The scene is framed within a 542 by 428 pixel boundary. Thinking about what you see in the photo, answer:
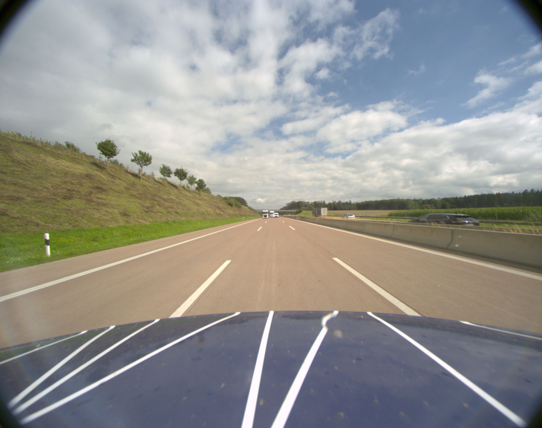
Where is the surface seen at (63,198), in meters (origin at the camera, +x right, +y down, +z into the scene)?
(-16.78, -1.40, 15.28)

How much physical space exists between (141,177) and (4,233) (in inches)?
1211

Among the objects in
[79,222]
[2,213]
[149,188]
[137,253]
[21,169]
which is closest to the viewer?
[137,253]

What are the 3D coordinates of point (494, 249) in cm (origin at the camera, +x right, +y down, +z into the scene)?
(680, 103, 583)

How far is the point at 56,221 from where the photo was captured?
1259cm

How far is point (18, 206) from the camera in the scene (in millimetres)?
11790

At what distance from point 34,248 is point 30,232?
2.32 metres

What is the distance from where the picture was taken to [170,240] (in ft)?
44.5

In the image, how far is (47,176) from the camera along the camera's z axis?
17045 mm

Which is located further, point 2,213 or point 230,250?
point 2,213

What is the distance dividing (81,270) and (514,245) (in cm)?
1311

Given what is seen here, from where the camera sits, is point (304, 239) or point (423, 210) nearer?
point (304, 239)

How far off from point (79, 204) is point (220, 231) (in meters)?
11.6

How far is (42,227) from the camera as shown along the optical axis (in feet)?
37.7

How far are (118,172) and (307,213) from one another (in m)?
36.1

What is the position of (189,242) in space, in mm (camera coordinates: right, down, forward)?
(-5195, 1674, 12010)

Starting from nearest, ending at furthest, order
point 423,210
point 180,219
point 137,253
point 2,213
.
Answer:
point 137,253 < point 2,213 < point 180,219 < point 423,210

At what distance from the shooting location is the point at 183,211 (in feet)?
107

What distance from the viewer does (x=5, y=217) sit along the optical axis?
414 inches

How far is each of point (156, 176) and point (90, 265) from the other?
43.9m

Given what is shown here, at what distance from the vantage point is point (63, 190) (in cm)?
1635

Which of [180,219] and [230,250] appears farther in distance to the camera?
[180,219]

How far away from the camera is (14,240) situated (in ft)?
31.4
